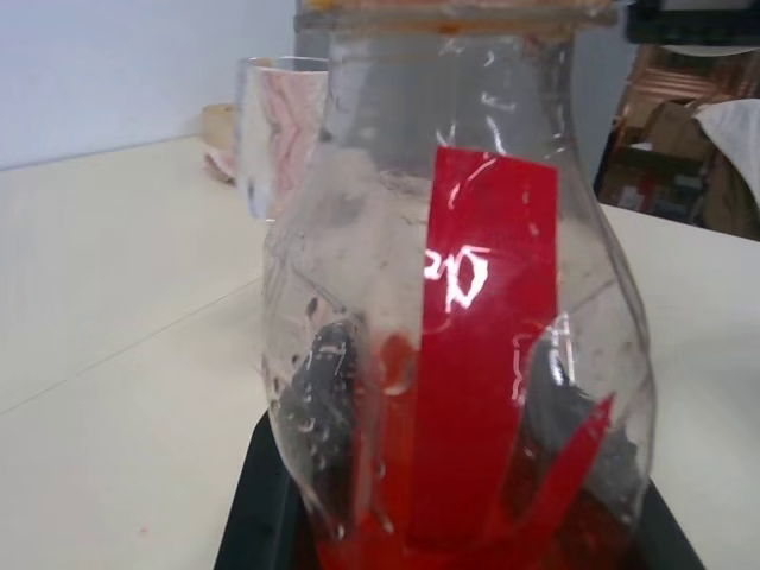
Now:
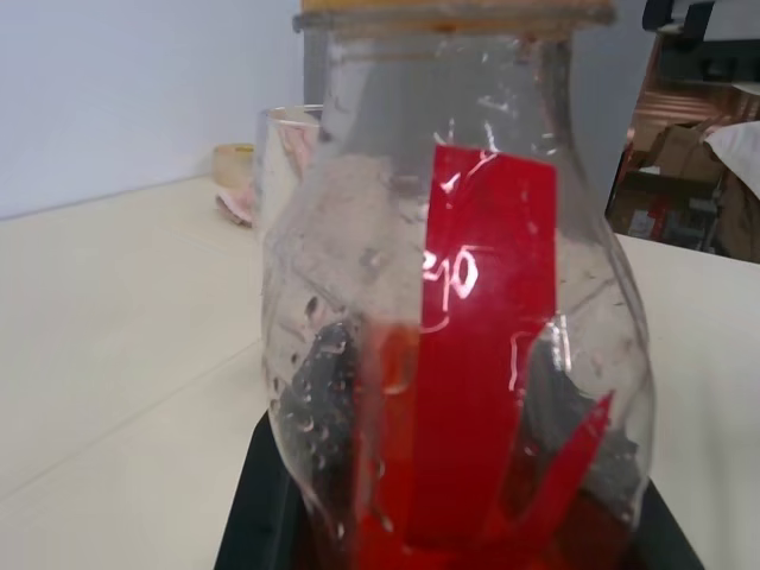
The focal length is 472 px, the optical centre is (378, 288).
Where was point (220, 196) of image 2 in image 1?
[209, 155]
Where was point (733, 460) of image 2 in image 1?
[675, 402]
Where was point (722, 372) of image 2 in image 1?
[678, 329]
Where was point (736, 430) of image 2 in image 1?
[682, 378]
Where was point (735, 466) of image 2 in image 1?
[676, 407]
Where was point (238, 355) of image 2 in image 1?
[222, 301]
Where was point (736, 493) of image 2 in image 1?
[673, 429]
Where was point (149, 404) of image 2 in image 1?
[137, 341]
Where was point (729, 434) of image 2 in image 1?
[675, 381]
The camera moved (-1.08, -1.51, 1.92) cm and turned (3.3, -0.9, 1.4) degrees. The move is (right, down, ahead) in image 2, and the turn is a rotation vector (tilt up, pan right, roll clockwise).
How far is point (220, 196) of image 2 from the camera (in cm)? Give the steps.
Same point in image 1: (209, 155)
Lens distortion: small
Without the rotation = (209, 155) rotated by (-3.3, 0.9, -1.4) degrees = (217, 189)
Shift in y = 189 - 196 = -7 px, too small to triangulate
Depth by eye: about 56.6 cm
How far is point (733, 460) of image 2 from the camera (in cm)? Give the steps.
Same point in image 1: (675, 402)
Lens distortion: small
Without the rotation = (675, 402) rotated by (-3.3, 0.9, -1.4) degrees = (693, 425)
Shift in x = 693 - 733 = -40 px
Pixels from centre = 693 - 378 = 315 px
Depth = (focal length * move right - pixels from centre * move ahead) / shift = (472 * (-1.08) - 315 * 1.92) / (-40) = (-509.76 - 604.8) / (-40) = -1114.56 / (-40) = 27.9 cm
